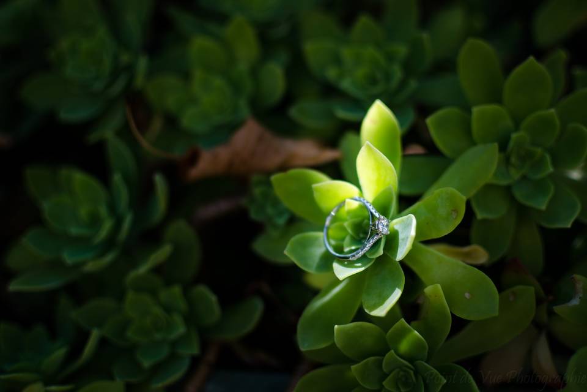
The width across the diamond solitaire ring at pixel (x=373, y=229) works out to 21 mm.
Width-wise, the succulent rosette at pixel (x=387, y=252) comes in at 71 mm.
Of the dried brown leaf at pixel (x=255, y=154) and the diamond solitaire ring at pixel (x=373, y=229), the shallower in depth is the diamond solitaire ring.
The camera sees the succulent rosette at pixel (x=387, y=252) at a depth of 278 mm.
